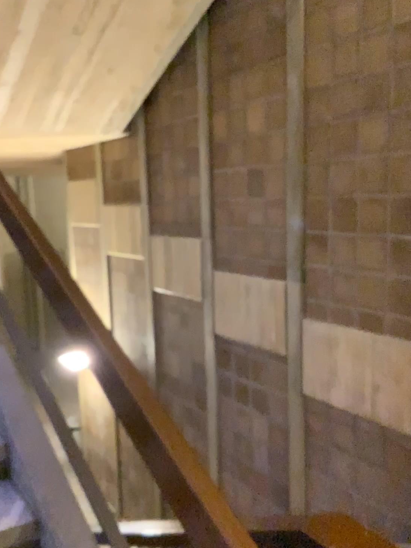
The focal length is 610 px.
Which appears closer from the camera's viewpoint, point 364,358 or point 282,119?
point 364,358

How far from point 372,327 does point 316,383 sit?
0.75m

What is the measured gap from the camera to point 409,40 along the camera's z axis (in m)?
3.59

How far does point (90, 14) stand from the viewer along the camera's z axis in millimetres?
4730

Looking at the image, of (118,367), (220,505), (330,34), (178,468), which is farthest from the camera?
(330,34)

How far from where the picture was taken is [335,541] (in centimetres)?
117

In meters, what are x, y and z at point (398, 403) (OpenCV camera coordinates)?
(1.23, 0.83, 3.91)

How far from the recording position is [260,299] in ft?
16.4

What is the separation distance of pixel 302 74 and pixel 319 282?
1.48 m

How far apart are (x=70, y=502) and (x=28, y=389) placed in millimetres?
471

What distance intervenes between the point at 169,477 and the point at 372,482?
331cm

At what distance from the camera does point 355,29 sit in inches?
155

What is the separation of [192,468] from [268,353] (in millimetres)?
3849

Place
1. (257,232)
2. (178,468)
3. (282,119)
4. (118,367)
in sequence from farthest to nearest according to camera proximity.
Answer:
(257,232) → (282,119) → (118,367) → (178,468)

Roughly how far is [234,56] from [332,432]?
10.1 ft

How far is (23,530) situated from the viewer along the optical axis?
196cm

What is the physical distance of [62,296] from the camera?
167 centimetres

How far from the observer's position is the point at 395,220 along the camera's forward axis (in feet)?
12.5

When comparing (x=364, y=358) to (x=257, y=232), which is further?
(x=257, y=232)

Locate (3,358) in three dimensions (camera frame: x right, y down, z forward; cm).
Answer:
(-82, 34, 245)

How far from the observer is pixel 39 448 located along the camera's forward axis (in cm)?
207

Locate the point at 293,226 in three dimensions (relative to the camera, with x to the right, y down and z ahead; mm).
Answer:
(662, -357, 4617)

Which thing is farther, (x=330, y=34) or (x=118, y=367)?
(x=330, y=34)
